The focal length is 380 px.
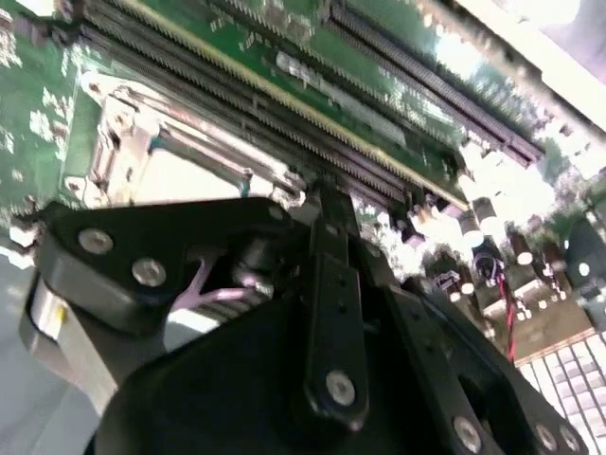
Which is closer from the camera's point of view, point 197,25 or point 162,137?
point 197,25

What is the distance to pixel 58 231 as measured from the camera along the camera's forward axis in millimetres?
71

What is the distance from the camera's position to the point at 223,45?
0.322 ft

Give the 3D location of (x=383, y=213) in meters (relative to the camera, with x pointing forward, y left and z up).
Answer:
(0.167, -0.036, 0.005)

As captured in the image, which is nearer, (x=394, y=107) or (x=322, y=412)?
(x=322, y=412)

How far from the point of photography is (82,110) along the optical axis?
147 millimetres

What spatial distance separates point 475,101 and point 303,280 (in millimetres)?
82

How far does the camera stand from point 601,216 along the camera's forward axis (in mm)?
148

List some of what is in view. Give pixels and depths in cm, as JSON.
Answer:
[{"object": "cpu", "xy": [189, 179], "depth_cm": 15.5}]

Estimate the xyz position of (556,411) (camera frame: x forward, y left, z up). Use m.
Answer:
(0.089, -0.061, -0.045)

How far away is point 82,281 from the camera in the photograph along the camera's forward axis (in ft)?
0.225

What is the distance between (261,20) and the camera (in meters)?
0.118

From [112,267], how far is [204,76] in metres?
0.084

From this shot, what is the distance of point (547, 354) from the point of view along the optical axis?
0.529 feet

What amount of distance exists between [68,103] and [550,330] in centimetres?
22.3

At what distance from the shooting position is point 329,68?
12.4 cm

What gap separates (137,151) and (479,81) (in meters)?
0.128

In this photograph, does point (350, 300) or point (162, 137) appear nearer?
point (350, 300)
